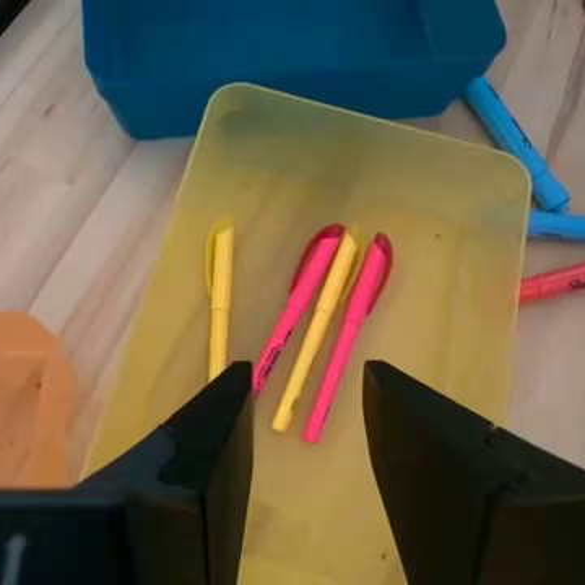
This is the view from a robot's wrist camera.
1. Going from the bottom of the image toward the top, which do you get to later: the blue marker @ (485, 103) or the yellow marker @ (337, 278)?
The blue marker.
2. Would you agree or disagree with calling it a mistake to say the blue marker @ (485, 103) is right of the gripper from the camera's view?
Disagree.
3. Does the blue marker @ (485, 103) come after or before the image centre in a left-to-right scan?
After.
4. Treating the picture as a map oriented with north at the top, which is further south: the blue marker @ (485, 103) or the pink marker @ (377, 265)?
The pink marker.
